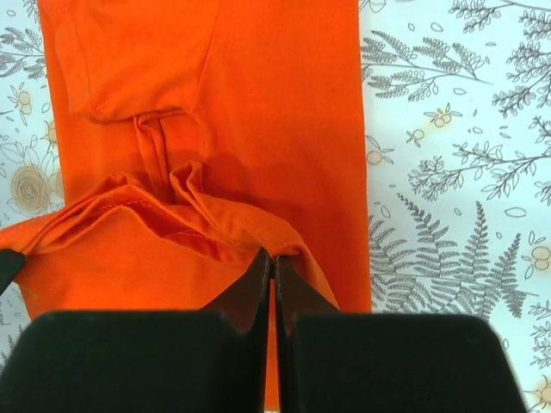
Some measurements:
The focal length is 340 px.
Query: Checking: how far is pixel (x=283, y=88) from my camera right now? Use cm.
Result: The camera is 19.4 cm from pixel (x=283, y=88).
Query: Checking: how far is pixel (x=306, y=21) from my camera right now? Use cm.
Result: The camera is 18.7 cm from pixel (x=306, y=21).
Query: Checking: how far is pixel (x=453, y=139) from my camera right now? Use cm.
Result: The camera is 18.9 cm from pixel (x=453, y=139).
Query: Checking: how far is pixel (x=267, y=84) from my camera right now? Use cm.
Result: The camera is 19.5 cm from pixel (x=267, y=84).
